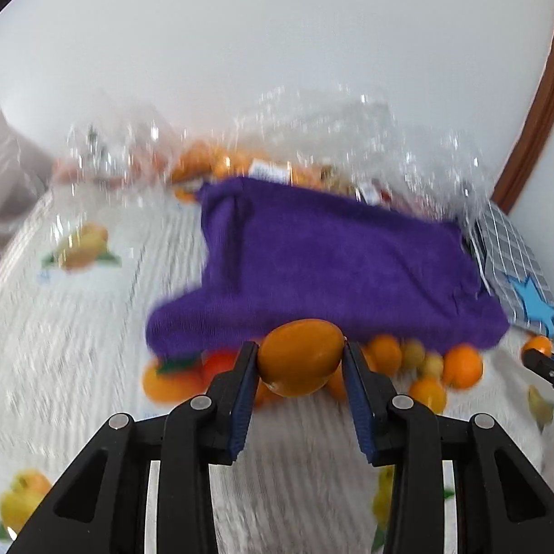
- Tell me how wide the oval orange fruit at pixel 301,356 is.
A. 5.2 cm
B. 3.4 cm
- B. 3.4 cm
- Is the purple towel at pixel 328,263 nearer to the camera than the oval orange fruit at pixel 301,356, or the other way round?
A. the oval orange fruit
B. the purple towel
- A. the oval orange fruit
